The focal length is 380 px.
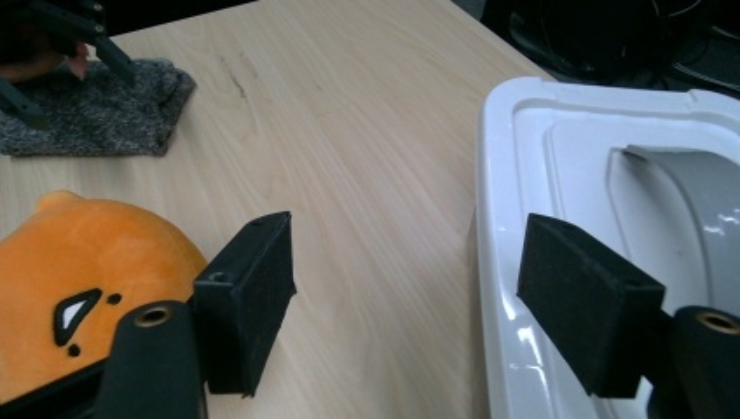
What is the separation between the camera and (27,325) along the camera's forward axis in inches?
7.00

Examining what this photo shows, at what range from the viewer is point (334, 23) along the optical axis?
1.703ft

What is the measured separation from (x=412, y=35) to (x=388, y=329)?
394 millimetres

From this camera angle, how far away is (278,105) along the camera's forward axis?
42.0cm

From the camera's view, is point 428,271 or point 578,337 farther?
point 428,271

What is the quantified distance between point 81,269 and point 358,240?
0.190m

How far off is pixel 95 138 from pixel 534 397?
1.353 ft

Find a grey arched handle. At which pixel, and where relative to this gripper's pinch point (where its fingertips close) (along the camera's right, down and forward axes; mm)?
(690, 184), offset (120, -17, 39)

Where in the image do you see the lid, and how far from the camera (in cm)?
(559, 175), 19.5 cm

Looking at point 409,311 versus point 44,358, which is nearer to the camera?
point 44,358

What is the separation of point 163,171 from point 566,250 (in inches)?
14.69

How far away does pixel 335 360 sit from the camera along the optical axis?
0.266m

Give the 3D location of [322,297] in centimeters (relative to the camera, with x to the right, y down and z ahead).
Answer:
(-3.7, 6.8, 29.3)

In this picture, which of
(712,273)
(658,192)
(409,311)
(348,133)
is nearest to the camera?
(712,273)

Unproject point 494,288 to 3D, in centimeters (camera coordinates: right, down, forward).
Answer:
(5.2, 3.3, 15.8)

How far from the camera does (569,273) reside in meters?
0.081

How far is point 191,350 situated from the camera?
0.056m

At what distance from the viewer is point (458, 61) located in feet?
1.550

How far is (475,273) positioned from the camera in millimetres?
304
